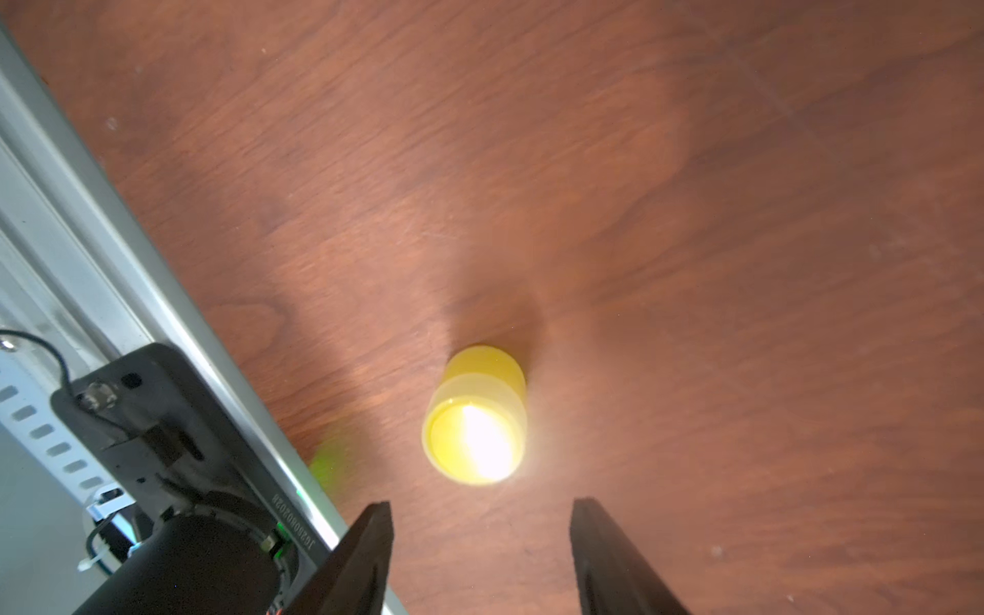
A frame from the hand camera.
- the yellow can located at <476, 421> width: 3 centimetres
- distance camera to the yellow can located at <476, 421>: 10 centimetres
